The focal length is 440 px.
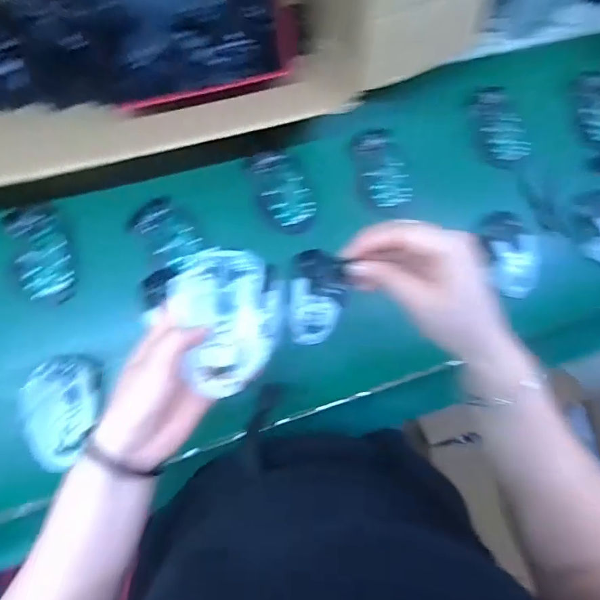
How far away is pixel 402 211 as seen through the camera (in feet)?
1.913

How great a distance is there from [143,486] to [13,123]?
0.438 m

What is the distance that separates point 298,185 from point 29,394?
0.390 m

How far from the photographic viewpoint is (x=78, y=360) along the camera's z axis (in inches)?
19.60

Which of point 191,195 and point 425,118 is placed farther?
point 425,118

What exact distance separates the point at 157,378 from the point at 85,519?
0.100 meters

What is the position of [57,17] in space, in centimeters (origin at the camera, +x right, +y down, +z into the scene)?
(-26.2, -30.6, 47.4)

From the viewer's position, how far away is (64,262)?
20.29 inches

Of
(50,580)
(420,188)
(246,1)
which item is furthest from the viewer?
(420,188)

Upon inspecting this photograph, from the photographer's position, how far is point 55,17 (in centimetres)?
47.4

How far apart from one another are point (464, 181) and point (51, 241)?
0.532 metres

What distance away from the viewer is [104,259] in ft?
1.713

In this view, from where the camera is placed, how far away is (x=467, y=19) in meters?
0.525

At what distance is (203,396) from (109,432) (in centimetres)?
6.9

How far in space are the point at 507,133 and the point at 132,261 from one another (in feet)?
1.765

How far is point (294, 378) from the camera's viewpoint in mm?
606

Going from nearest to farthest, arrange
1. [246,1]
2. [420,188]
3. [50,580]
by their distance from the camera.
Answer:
[50,580] → [246,1] → [420,188]

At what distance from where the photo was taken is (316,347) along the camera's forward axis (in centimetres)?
60.5

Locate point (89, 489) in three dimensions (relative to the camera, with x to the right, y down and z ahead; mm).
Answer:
(-141, 127, 293)

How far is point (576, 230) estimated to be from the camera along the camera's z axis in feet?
2.040

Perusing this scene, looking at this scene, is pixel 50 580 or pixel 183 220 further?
pixel 183 220

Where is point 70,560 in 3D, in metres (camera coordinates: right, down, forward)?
(-0.149, 0.169, 0.284)

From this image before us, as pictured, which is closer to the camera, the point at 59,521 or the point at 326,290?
the point at 59,521
